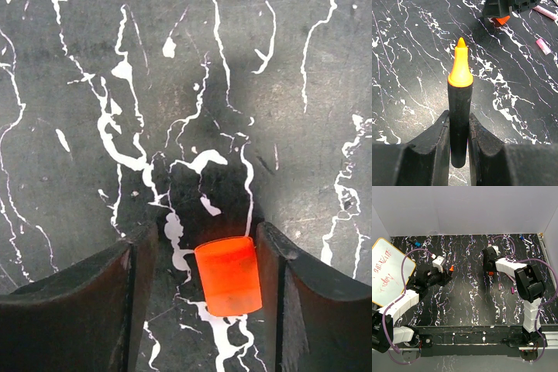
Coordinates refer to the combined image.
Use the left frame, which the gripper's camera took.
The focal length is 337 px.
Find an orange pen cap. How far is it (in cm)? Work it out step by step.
Position in the image: (228, 276)
Edge pixels: (222, 238), (239, 314)
Span in pixels = √((239 − 222)² + (314 − 238)²) = 78 px
Real span ≈ 3.3 cm
Distance from the camera = focal length × real span ÷ span in pixels = 337 × 3.3 ÷ 78 = 14.3 cm
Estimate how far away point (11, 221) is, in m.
0.151
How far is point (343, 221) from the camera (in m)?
0.153
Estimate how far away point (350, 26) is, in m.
0.134
